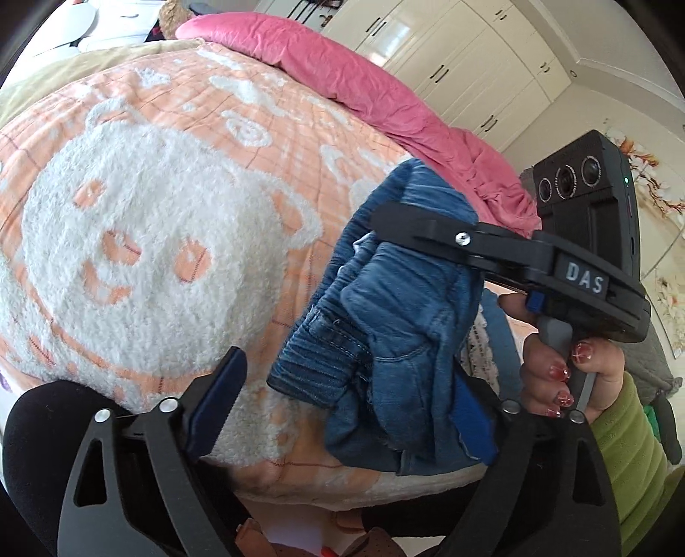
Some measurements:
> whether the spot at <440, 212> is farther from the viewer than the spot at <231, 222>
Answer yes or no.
No.
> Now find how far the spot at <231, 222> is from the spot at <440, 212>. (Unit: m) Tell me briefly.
Close to 0.127 meters.
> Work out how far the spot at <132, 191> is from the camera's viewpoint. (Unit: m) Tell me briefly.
Around 0.120 meters.
